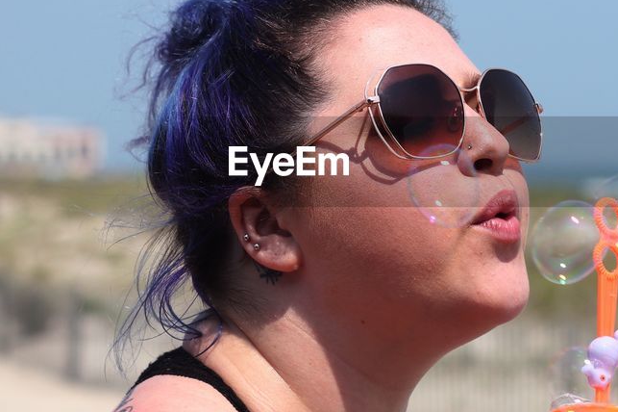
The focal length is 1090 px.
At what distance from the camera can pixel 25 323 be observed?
1575 cm

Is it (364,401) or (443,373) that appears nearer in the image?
(364,401)

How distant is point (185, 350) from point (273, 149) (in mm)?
357

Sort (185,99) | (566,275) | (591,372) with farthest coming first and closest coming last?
(566,275)
(185,99)
(591,372)

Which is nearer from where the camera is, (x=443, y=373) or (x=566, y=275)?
(x=566, y=275)

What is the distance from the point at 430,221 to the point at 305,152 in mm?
225

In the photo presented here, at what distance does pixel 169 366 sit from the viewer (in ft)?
5.50

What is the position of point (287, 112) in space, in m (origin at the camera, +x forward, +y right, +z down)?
(1.64, -0.03, -0.14)

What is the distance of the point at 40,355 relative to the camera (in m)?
14.8

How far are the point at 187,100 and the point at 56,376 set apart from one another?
510 inches

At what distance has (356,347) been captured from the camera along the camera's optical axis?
1.64 metres

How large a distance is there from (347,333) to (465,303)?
20cm

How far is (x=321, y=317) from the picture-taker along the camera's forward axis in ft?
5.38

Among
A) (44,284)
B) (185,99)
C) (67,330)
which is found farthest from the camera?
(44,284)

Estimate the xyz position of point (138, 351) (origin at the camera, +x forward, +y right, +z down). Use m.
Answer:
(2.07, -0.32, 0.27)

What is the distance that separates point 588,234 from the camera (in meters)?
2.23

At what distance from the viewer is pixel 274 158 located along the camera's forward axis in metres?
1.63

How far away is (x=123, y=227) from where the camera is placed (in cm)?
202

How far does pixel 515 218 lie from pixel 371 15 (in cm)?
40

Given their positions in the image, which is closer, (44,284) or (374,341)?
(374,341)

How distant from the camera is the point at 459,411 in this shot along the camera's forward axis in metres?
11.4

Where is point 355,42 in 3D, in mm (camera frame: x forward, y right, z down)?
(1676, 72, -253)

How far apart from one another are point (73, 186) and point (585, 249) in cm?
1997
